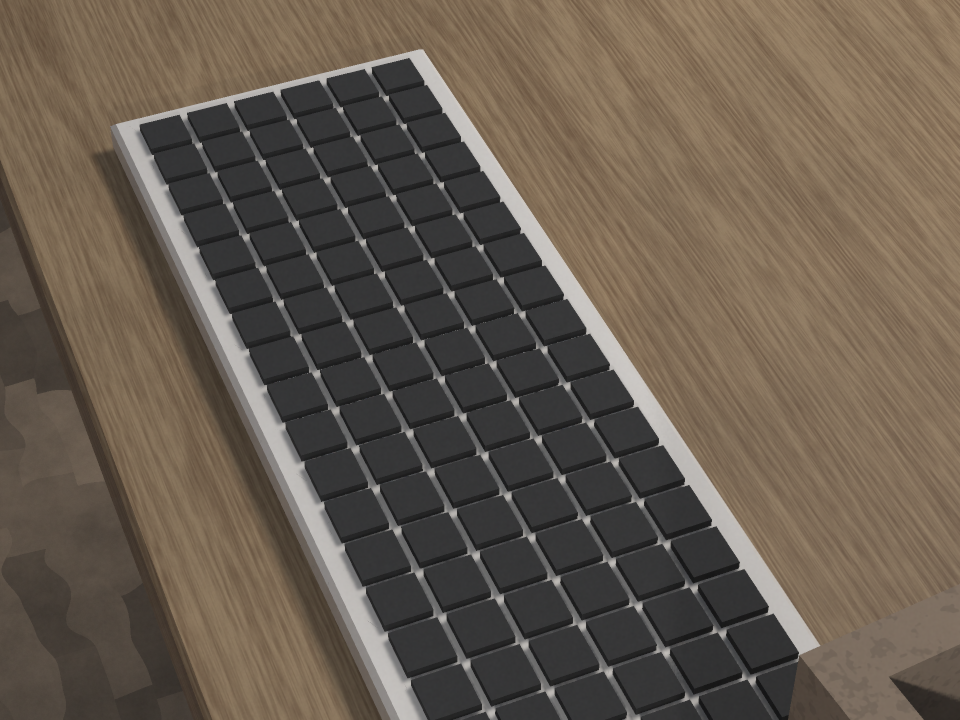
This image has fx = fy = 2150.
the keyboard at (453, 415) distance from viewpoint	72 centimeters.
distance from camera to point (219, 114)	83 centimeters.
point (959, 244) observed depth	80 centimeters.
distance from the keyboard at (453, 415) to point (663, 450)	7 centimeters.
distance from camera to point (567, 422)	71 centimeters.
